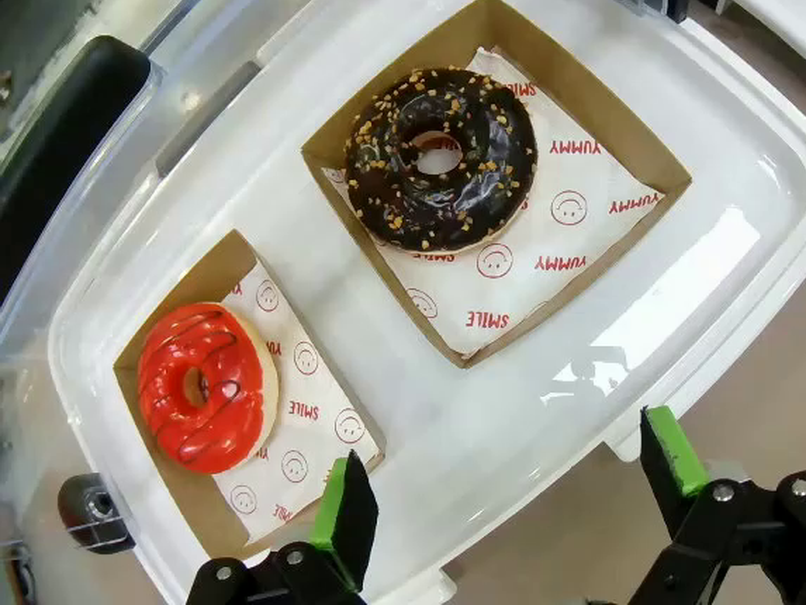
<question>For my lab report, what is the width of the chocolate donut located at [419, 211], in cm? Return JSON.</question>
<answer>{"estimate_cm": 8.8}</answer>
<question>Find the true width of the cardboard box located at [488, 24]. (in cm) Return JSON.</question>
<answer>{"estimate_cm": 13.8}</answer>
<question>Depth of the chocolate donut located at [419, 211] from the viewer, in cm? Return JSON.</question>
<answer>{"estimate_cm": 22.5}</answer>
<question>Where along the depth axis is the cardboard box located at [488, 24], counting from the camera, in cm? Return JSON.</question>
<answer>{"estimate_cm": 24.2}</answer>
